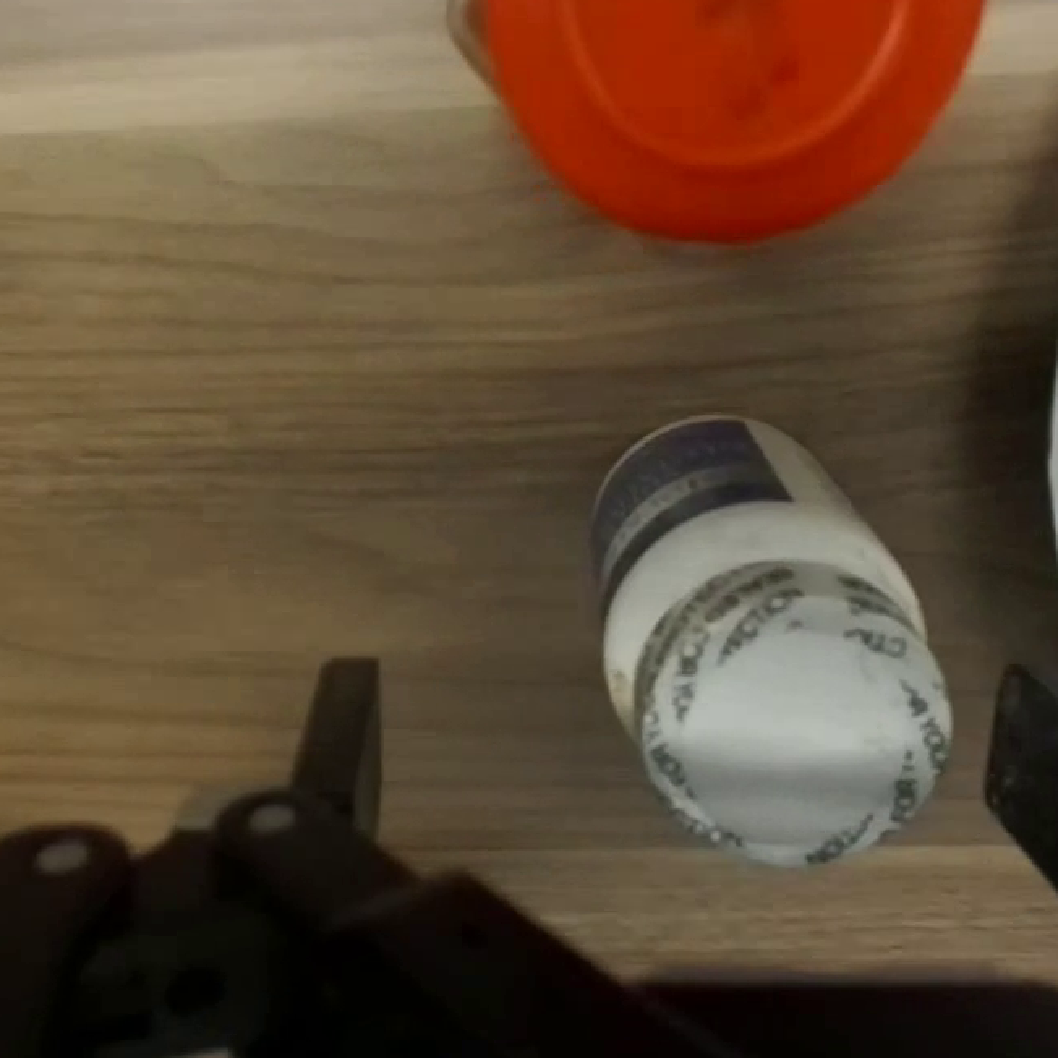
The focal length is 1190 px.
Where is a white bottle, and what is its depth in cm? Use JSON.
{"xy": [775, 682], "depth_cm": 14.9}
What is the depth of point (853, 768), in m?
0.152
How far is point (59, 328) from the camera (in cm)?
22.4
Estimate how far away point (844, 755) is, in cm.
15.2
